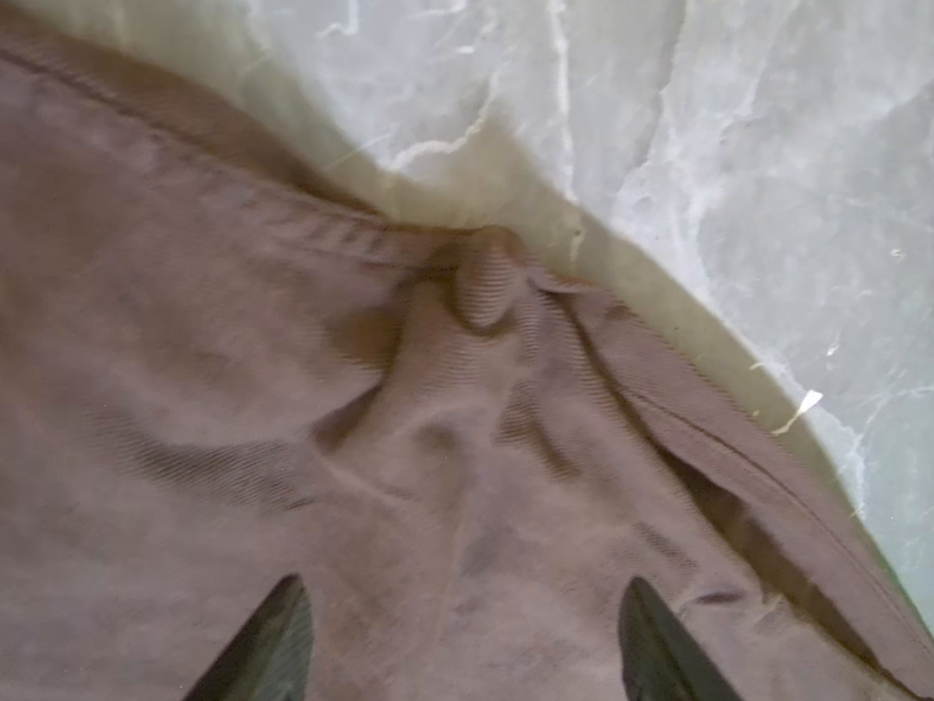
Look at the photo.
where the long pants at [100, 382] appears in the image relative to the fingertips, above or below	Above.
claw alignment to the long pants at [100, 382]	Left 9.0 cm, then up 1.1 cm.
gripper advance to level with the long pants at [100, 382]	5.2 cm.
